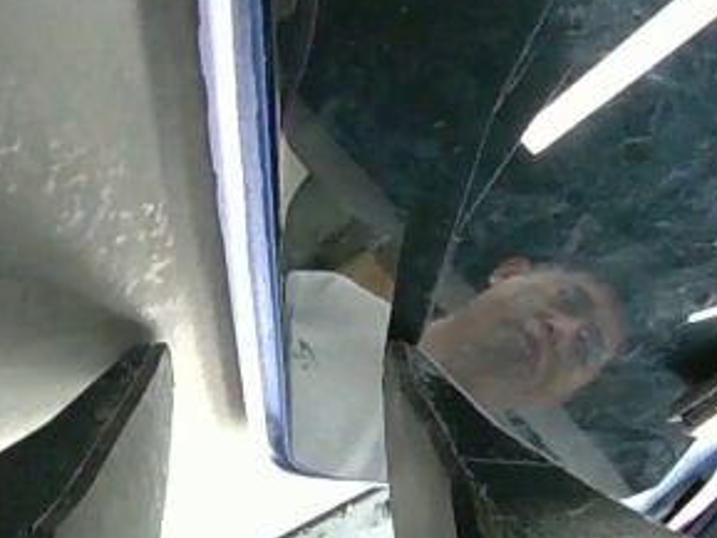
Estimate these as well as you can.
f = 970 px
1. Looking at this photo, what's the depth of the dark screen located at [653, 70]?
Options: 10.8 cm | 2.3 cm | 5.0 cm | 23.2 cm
10.8 cm
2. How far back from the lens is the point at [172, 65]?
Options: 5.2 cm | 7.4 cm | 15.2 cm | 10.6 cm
10.6 cm
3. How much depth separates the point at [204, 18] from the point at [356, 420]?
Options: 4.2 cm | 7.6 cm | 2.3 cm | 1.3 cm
7.6 cm
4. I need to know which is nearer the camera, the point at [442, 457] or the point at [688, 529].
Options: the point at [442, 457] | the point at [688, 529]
the point at [442, 457]
